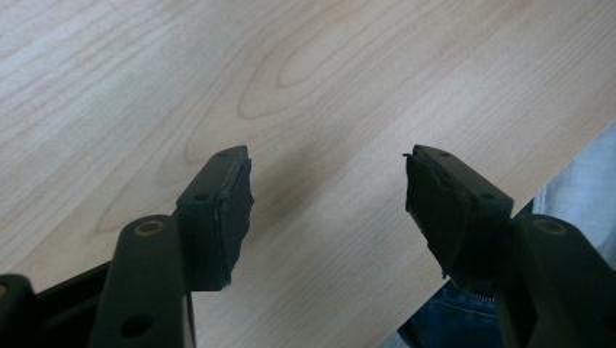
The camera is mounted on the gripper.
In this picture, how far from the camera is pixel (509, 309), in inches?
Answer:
2.7 inches
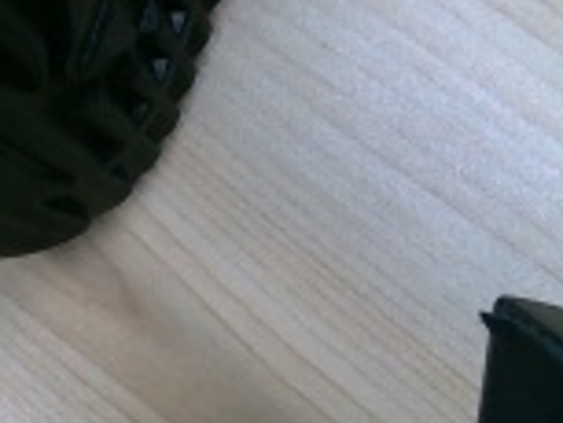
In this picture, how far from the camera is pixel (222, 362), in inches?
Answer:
6.0 inches
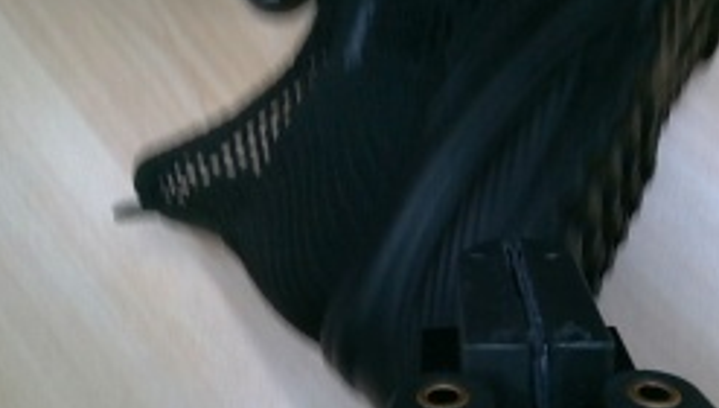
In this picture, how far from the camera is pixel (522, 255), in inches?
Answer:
4.0 inches
